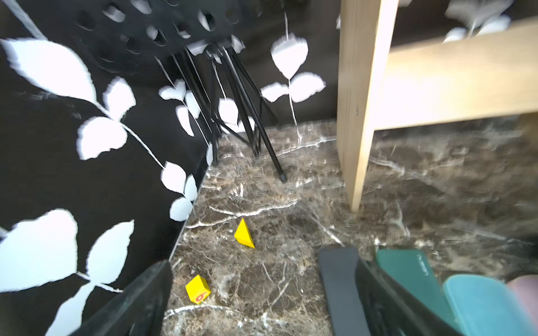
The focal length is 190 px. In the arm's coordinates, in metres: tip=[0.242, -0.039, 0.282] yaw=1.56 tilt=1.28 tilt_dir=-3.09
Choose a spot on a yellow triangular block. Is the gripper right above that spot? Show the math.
Yellow triangular block: at (243, 238)
Where the gripper would land: below the image
Gap right in the image ≈ -0.095 m
Gap up in the image ≈ 0.139 m
Image right, in the arm's axes = (cos(yaw), sin(yaw)) = (cos(1.56), sin(1.56)) = (0.011, 1.000)
Image up, in the arm's axes = (-sin(yaw), cos(yaw)) = (-1.000, 0.011)
Move = gap right · image right + gap up · image up = -0.095 · (0.011, 1.000) + 0.139 · (-1.000, 0.011) = (-0.140, -0.093) m
Target = tip + move = (0.242, -0.039) + (-0.140, -0.093) = (0.102, -0.132) m
Length of the move = √((-0.140)² + (-0.093)²) = 0.168 m
Lined up (within 0.02 m)? 0.168 ≥ 0.02, so no
